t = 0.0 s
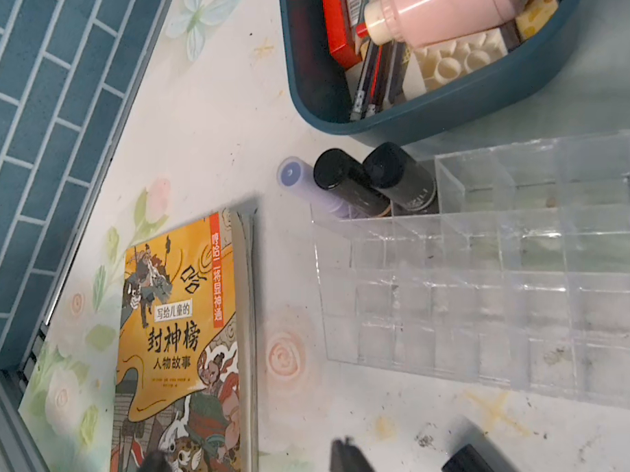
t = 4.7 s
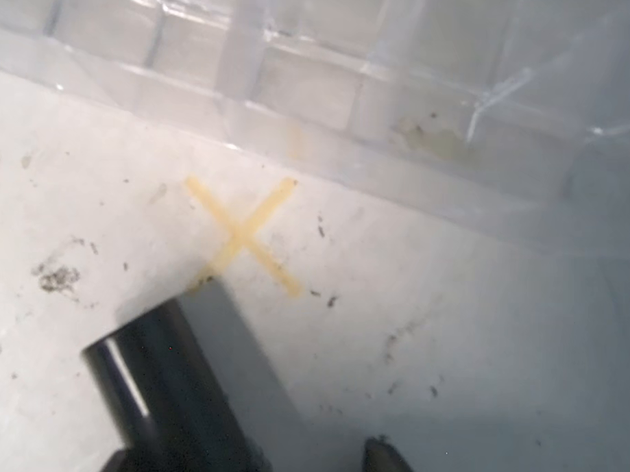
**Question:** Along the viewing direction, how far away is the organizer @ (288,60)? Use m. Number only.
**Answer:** 0.101

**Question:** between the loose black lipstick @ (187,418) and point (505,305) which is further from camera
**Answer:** point (505,305)

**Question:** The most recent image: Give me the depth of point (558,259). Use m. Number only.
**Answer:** 0.108

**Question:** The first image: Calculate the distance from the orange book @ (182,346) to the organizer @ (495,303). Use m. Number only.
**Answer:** 0.235

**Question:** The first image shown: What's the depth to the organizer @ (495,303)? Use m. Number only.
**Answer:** 0.275

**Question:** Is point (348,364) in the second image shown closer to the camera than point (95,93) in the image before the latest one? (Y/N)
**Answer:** Y

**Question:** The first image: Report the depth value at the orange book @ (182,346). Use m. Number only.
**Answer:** 0.374

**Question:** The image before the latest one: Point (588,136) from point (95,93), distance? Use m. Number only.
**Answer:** 0.520

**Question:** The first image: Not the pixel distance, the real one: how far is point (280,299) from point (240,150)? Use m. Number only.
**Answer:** 0.132

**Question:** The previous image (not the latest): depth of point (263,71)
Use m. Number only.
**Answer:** 0.406

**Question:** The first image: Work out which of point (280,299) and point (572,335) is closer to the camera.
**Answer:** point (572,335)

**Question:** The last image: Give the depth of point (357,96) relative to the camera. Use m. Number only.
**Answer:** 0.103

